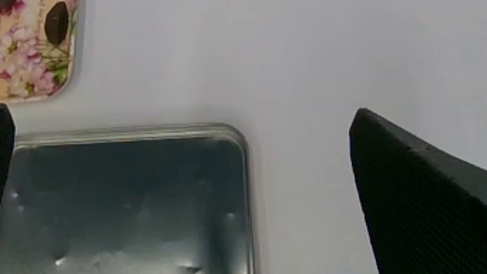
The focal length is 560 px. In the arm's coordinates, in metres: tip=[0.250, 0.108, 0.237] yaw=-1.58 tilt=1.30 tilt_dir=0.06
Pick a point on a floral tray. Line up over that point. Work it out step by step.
Floral tray: at (3, 66)
Where the gripper would land: (264, 230)
Error right in the picture: about -0.192 m
Error up in the picture: about 0.122 m
Picture right, in the arm's axes = (cos(yaw), sin(yaw)) = (cos(-1.58), sin(-1.58)) = (-0.009, -1.000)
Picture up, in the arm's axes = (-sin(yaw), cos(yaw)) = (1.000, -0.009)
Move = error right * picture right + error up * picture up = -0.192 * (-0.009, -1.000) + 0.122 * (1.000, -0.009) = (0.124, 0.191) m
Goal = tip + move = (0.250, 0.108) + (0.124, 0.191) = (0.374, 0.299) m
Length of the move = sqrt(0.124^2 + 0.191^2) = 0.228 m
Lined up before the move (within 0.02 m)? 0.228 >= 0.02, so no
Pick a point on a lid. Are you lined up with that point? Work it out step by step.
Lid: at (117, 273)
Where the gripper would land: (264, 230)
Error right in the picture: about -0.095 m
Error up in the picture: about -0.025 m
Picture right, in the arm's axes = (cos(yaw), sin(yaw)) = (cos(-1.58), sin(-1.58)) = (-0.009, -1.000)
Picture up, in the arm's axes = (-sin(yaw), cos(yaw)) = (1.000, -0.009)
Move = error right * picture right + error up * picture up = -0.095 * (-0.009, -1.000) + (-0.025) * (1.000, -0.009) = (-0.024, 0.095) m
Goal = tip + move = (0.250, 0.108) + (-0.024, 0.095) = (0.226, 0.203) m
Length of the move = sqrt((-0.024)^2 + 0.095^2) = 0.098 m
Lined up (within 0.02 m)? 0.098 >= 0.02, so no
